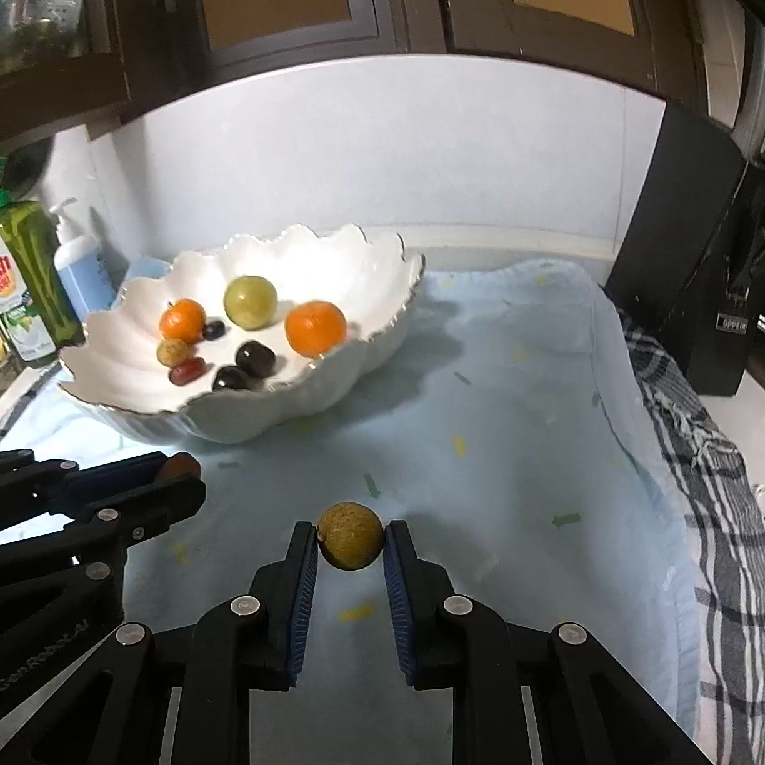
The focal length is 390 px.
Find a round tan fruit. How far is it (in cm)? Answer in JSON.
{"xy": [349, 534], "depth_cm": 11.2}
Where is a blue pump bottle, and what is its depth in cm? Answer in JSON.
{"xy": [80, 272], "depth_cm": 34.6}
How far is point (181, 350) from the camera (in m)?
0.299
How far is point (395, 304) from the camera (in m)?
0.253
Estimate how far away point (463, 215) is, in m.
0.340
